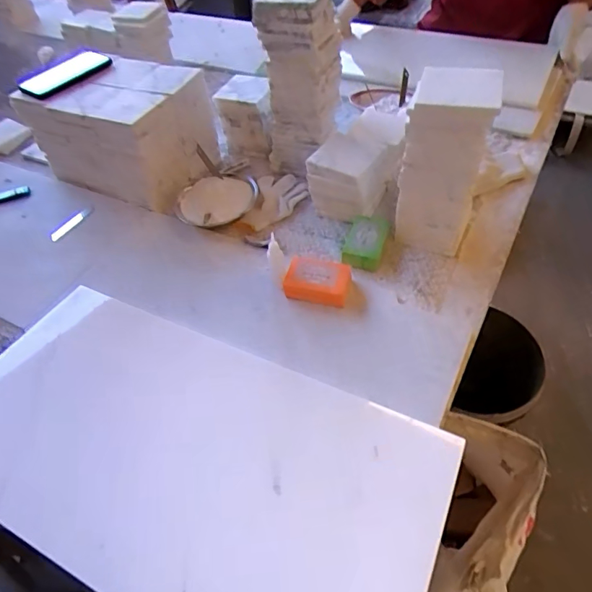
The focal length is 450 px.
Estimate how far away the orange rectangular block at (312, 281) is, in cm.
68.3
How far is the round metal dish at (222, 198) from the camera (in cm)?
82.4
